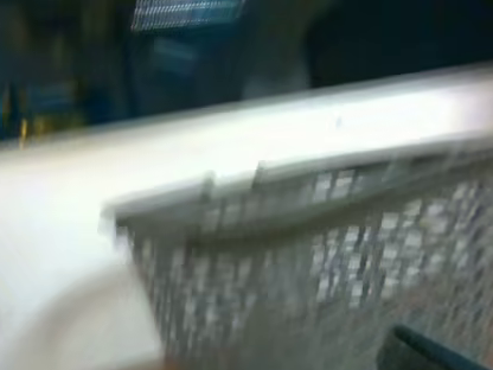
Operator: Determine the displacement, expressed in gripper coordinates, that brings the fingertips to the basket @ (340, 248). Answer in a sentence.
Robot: The gripper should go 0.108 meters to the right, 0.074 meters down and 0.171 meters forward.
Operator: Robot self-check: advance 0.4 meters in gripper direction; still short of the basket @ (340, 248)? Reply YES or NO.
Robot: NO
